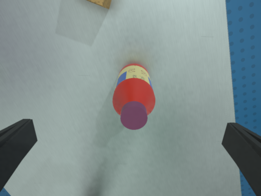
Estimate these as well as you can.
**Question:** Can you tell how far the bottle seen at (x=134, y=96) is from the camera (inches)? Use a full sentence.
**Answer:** The camera sees the bottle seen at (x=134, y=96) at a depth of 8.0 in.

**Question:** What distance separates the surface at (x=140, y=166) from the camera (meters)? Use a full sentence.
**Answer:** The estimated depth of the surface at (x=140, y=166) from the camera is 0.407 m.

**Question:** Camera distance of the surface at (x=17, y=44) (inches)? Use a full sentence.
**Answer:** In this image, the depth of the surface at (x=17, y=44) is roughly 11.7 in.

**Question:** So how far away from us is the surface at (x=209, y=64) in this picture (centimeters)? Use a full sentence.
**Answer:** The surface at (x=209, y=64) is at a depth of 30.6 cm.

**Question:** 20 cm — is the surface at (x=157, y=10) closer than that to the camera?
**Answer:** no

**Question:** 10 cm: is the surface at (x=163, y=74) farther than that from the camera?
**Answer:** yes

